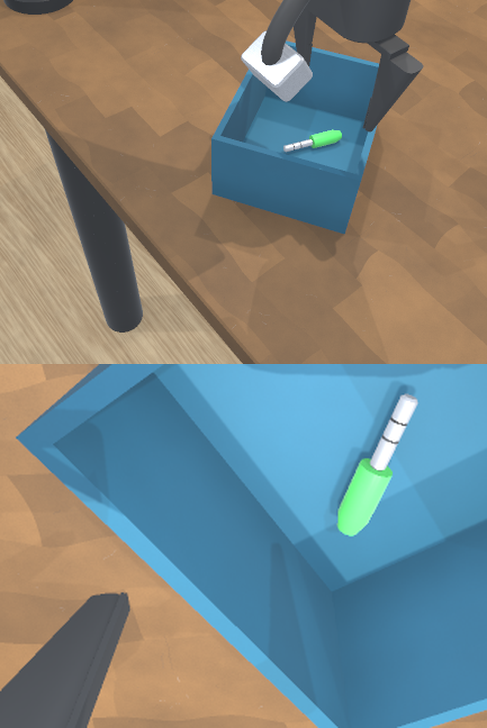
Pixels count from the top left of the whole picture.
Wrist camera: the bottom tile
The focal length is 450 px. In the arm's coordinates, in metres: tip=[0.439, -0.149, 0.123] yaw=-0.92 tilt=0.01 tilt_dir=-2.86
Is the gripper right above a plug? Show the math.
Plug: pixel (374, 472)
Going straight down, the gripper lands at: (296, 418)
Offset right in the picture ~ 0.029 m
Offset up in the picture ~ -0.016 m
Picture right, in the arm's axes = (cos(yaw), sin(yaw)) = (cos(-0.92), sin(-0.92)) = (0.606, -0.796)
Picture up, in the arm's axes = (-sin(yaw), cos(yaw)) = (0.796, 0.606)
Move = offset right * picture right + offset up * picture up = 0.029 * (0.606, -0.796) + (-0.016) * (0.796, 0.606) = (0.005, -0.033) m
Target = tip + move = (0.439, -0.149) + (0.005, -0.033) = (0.444, -0.182) m
Distance to move = sqrt(0.005**2 + (-0.033)**2) = 0.033 m
Lined up (within 0.02 m)? 0.033 >= 0.02, so no
